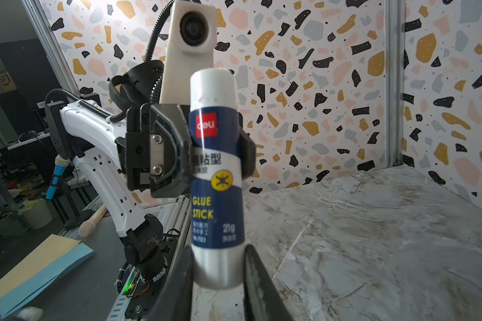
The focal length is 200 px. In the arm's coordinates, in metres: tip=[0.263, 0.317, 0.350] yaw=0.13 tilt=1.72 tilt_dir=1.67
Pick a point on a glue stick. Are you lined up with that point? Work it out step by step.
Glue stick: pixel (217, 211)
Where the gripper would land if lowered vertically: (216, 255)
Error right in the picture ≈ 0.006 m
Error up in the picture ≈ -0.005 m, after correcting for the viewing angle (in raw pixels, the point is above the landing spot)
Picture right, in the arm's axes = (cos(yaw), sin(yaw)) = (cos(0.13), sin(0.13)) = (0.992, 0.130)
Picture up, in the arm's axes = (-sin(yaw), cos(yaw)) = (-0.130, 0.992)
Move = error right * picture right + error up * picture up = 0.006 * (0.992, 0.130) + (-0.005) * (-0.130, 0.992) = (0.007, -0.004) m
Goal = tip + move = (0.263, 0.317) + (0.007, -0.004) = (0.270, 0.313) m
Distance to move = sqrt(0.007^2 + (-0.004)^2) = 0.008 m
Lined up (within 0.02 m)? 0.008 < 0.02, so yes
